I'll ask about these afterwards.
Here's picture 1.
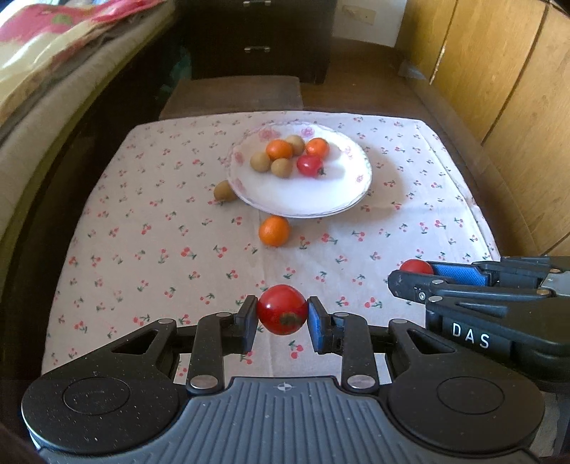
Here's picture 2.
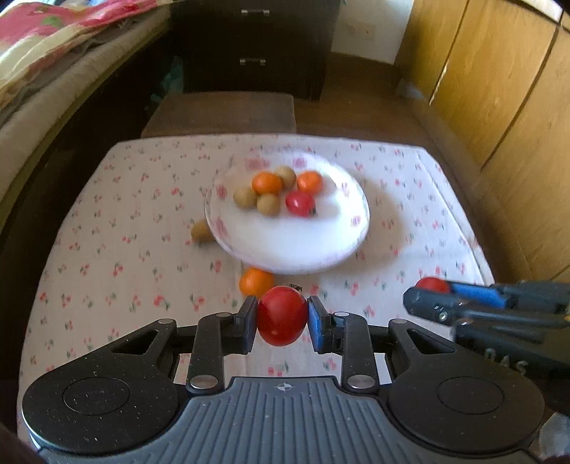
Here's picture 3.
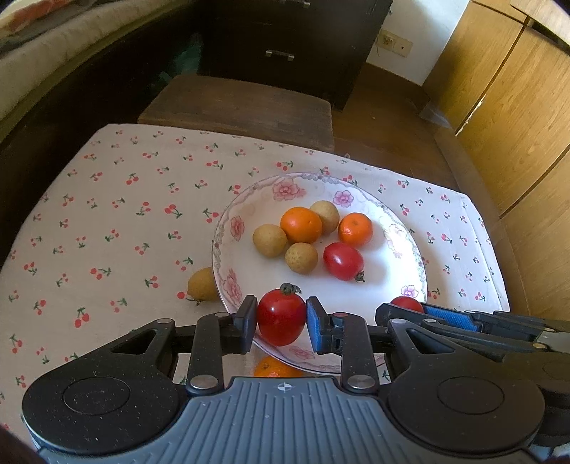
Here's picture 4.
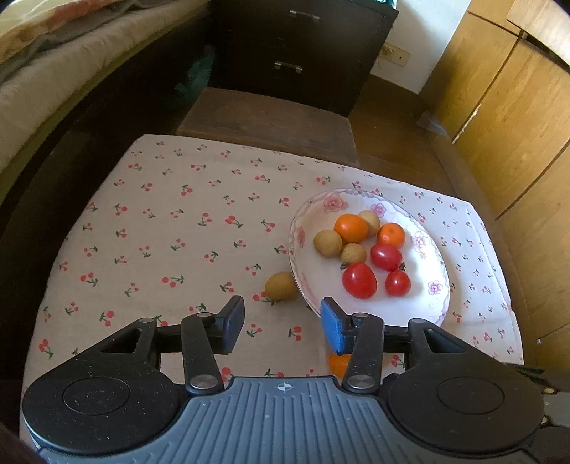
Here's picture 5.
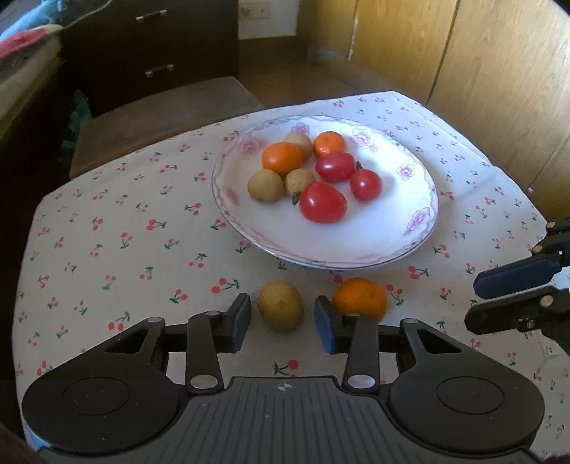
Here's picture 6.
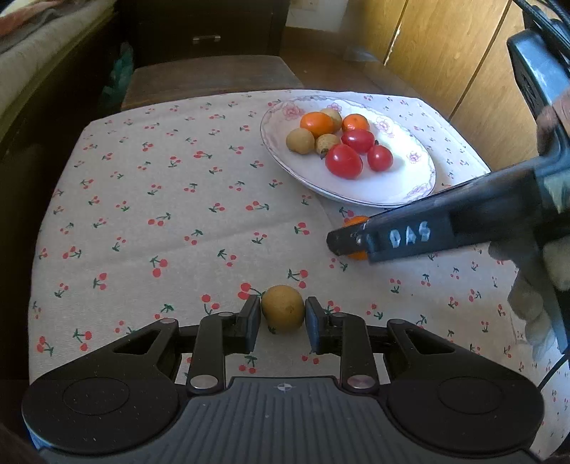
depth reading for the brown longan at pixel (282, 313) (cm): 13.9
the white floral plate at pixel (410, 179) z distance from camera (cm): 25.2
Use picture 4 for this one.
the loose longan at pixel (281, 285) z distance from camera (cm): 21.9
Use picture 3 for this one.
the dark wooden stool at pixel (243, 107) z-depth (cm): 34.8
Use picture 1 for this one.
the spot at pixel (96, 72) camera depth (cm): 31.5
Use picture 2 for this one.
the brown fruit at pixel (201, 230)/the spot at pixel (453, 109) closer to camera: brown fruit at pixel (201, 230)
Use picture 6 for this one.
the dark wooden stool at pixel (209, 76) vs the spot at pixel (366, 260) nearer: spot at pixel (366, 260)
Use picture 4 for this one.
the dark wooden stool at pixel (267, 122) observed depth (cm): 38.7
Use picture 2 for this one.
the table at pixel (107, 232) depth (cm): 27.5
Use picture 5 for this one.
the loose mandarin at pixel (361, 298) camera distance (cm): 14.7
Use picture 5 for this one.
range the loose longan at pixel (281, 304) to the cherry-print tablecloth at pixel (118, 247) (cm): 14.6
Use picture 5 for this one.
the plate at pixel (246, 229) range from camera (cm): 17.6
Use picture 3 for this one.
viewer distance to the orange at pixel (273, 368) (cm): 15.6
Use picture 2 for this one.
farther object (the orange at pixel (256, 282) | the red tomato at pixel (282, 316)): orange
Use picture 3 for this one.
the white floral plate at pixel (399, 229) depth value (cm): 24.4
